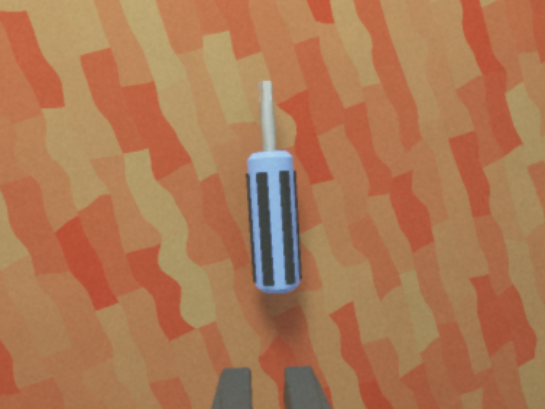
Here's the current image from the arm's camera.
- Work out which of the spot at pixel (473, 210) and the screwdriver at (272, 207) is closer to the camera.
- The screwdriver at (272, 207)
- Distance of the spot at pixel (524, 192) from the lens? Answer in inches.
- 10.8 in
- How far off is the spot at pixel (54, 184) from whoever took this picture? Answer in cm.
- 20.8 cm
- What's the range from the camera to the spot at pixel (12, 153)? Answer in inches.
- 8.0 in
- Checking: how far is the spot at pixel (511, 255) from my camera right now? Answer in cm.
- 27.6 cm
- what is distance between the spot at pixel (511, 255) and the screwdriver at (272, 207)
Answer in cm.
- 16.7 cm
